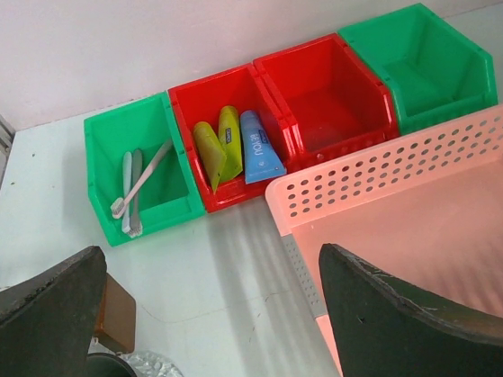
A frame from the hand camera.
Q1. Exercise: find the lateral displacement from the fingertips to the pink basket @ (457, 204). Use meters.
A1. right: 0.269 m

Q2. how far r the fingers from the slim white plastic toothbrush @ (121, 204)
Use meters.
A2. 0.319 m

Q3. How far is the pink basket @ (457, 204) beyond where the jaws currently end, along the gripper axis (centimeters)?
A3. 19.1 cm

